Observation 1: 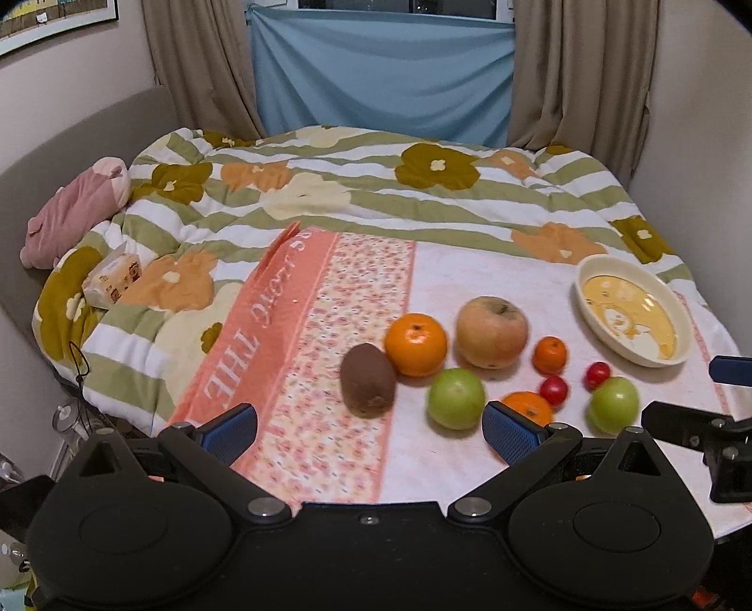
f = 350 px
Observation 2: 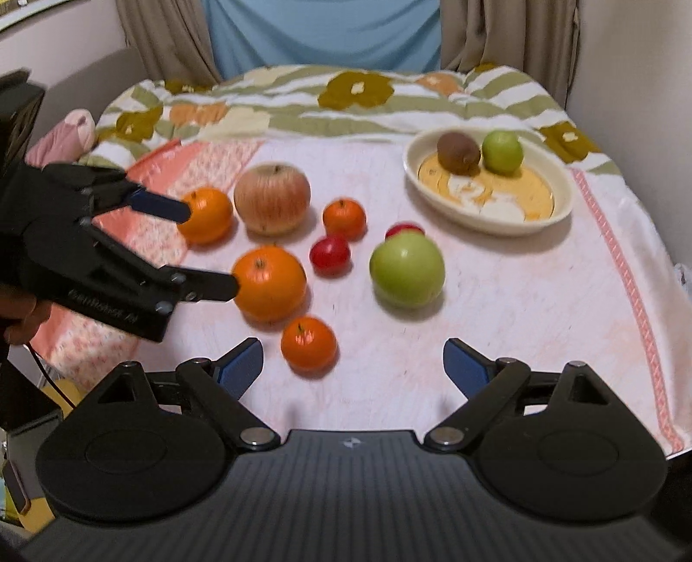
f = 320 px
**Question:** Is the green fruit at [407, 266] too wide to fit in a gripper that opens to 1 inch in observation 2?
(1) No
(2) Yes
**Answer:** (2)

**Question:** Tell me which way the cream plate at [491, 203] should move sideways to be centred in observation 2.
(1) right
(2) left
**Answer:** (2)

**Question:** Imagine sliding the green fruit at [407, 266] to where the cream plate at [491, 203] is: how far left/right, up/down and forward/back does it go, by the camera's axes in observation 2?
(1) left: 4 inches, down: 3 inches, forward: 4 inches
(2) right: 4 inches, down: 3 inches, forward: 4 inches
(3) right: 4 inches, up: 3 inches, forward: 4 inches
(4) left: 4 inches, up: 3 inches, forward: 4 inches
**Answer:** (3)

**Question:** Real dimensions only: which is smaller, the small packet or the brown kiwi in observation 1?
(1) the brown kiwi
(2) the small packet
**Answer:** (1)

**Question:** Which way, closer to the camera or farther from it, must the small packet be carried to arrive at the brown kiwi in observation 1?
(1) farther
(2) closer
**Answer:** (2)

